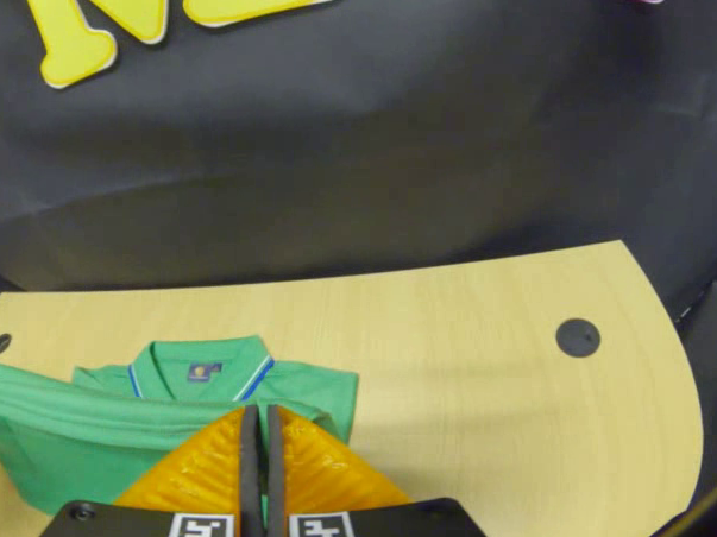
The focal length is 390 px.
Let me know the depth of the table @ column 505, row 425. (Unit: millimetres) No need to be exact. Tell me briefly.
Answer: Close to 315 mm.
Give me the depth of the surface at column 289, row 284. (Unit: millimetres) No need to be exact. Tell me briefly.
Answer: Depth: 495 mm.
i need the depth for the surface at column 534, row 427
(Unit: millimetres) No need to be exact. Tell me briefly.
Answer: About 307 mm.
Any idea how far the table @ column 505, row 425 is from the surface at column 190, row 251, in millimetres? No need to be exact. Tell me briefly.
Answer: Around 439 mm.
